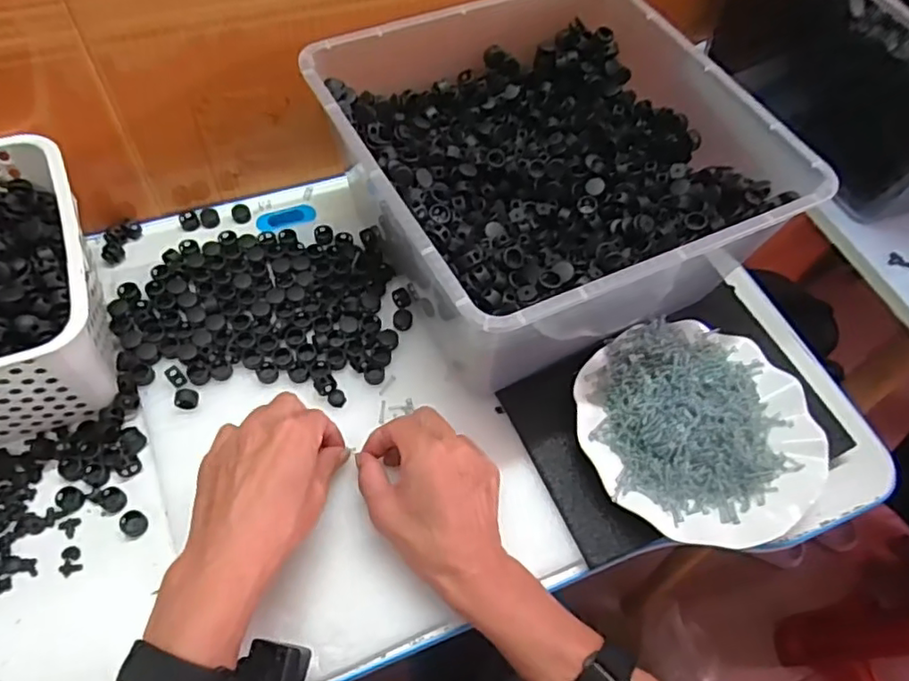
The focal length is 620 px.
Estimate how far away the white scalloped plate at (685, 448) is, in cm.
47.3
